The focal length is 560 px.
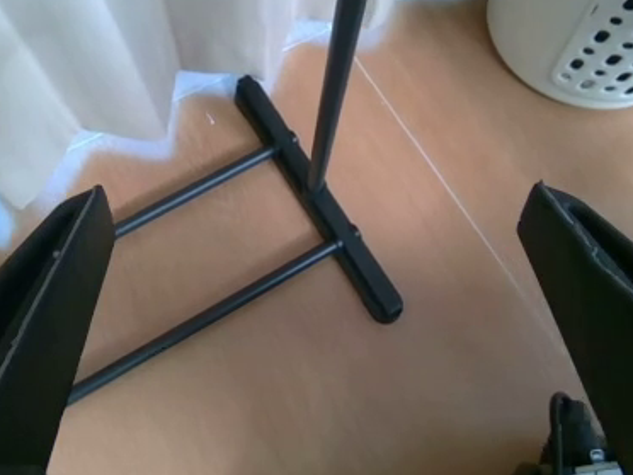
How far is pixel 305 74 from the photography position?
856mm

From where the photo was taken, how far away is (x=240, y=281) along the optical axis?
742mm

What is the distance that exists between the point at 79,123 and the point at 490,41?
638 mm

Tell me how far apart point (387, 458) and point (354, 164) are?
15.60 inches

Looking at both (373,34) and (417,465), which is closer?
(417,465)

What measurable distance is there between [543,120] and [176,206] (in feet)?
1.839

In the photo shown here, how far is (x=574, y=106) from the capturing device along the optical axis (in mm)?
869

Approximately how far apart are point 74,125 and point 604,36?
685 mm

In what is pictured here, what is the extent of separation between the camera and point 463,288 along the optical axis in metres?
0.766

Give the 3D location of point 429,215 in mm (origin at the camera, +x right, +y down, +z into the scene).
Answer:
(157, -32, 796)

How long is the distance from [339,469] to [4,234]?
54.1 centimetres

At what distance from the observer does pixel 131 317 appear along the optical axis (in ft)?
2.348

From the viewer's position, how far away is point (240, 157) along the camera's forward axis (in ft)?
2.594

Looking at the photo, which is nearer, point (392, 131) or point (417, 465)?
point (417, 465)

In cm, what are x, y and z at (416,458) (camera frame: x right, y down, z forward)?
(12.0, 26.9, 69.3)

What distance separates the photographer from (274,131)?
78.3cm

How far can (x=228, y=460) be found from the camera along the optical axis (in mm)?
674

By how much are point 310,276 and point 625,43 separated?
0.482 m

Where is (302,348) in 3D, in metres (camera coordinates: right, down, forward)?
(-0.020, 0.142, 0.723)

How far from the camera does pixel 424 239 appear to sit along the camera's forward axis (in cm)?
78.4

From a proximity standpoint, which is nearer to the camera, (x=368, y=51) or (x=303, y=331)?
(x=303, y=331)
